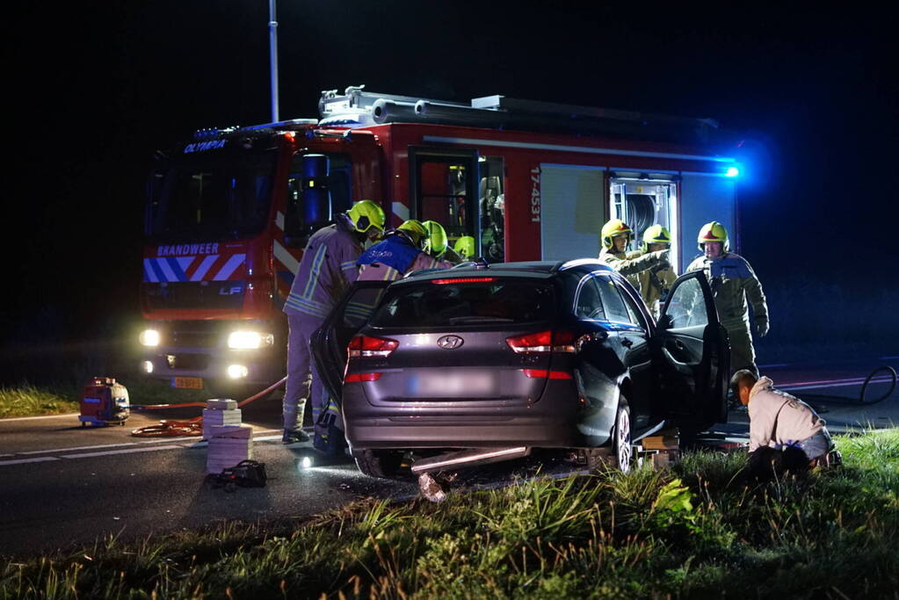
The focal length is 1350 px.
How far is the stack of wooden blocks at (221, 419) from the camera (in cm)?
935.2
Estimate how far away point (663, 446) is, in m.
9.539
